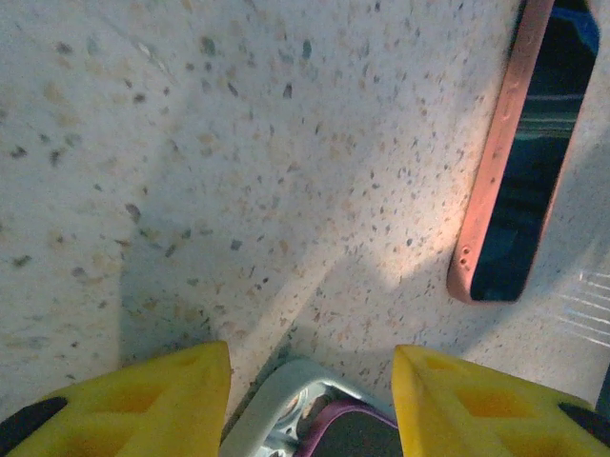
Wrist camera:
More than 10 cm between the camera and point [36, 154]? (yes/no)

no

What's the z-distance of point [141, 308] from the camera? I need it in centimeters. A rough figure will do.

Maybe 8 cm.

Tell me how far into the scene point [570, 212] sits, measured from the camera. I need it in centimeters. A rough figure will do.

Around 26 cm.

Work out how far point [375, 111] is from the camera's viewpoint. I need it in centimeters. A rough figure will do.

I'd say 11 cm.

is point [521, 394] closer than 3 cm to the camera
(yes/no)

no

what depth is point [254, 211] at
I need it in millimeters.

Maybe 93 mm.

